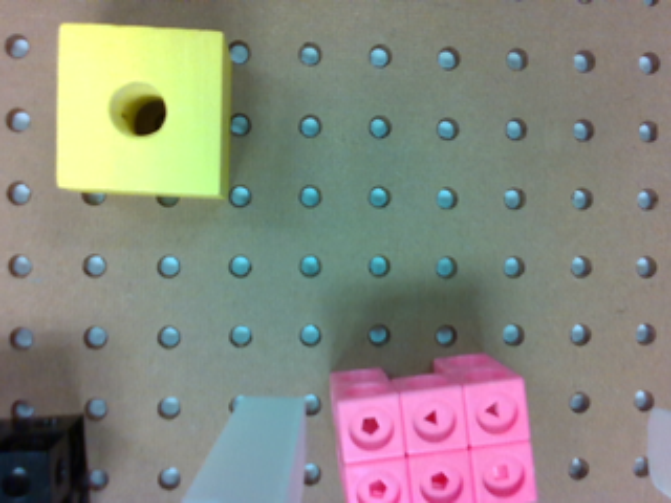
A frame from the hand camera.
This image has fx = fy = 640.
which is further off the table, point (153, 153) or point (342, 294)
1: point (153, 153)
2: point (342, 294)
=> 1: point (153, 153)
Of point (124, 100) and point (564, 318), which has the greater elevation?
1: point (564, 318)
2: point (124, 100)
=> 2: point (124, 100)
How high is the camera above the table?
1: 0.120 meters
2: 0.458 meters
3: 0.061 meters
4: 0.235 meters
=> 4: 0.235 meters
